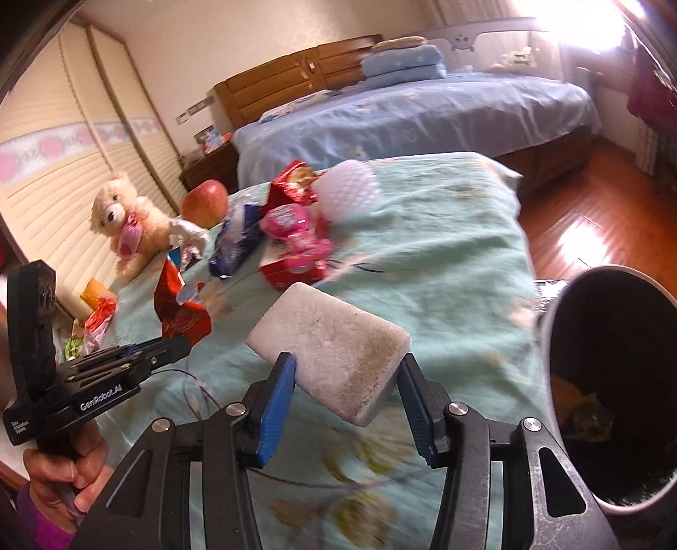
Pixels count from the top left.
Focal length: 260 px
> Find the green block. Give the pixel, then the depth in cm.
No green block in this image.
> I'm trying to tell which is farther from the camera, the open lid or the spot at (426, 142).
Open lid not found.
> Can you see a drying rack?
No.
